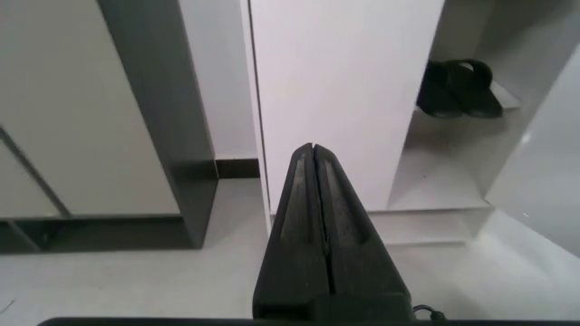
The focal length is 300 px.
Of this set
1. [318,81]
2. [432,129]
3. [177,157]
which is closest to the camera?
[318,81]

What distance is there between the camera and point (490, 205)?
1.930ft

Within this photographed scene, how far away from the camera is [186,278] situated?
2.054ft

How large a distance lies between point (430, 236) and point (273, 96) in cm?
48.8

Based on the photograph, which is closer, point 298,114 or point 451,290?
point 298,114

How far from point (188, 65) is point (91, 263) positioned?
0.485 m

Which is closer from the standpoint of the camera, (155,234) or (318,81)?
(318,81)

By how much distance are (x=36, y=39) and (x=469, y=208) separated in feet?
2.509

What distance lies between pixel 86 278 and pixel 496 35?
976 millimetres

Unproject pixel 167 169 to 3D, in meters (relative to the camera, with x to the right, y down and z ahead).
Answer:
(-0.214, 0.005, 0.522)

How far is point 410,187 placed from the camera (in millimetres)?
634

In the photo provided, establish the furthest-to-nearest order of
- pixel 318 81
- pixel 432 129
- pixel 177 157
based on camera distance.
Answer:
1. pixel 432 129
2. pixel 177 157
3. pixel 318 81

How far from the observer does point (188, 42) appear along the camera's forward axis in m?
0.621

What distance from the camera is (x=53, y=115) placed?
1.464ft

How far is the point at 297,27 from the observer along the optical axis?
373mm

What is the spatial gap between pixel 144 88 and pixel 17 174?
300 mm

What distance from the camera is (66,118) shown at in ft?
1.473

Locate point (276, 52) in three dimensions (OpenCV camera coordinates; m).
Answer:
(-0.016, -0.153, 0.393)

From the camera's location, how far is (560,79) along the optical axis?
1.430 ft

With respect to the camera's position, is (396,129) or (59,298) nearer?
(396,129)

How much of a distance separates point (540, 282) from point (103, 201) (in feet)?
2.950

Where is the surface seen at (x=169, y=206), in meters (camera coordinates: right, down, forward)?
(-0.234, 0.078, 0.578)

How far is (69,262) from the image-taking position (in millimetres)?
655
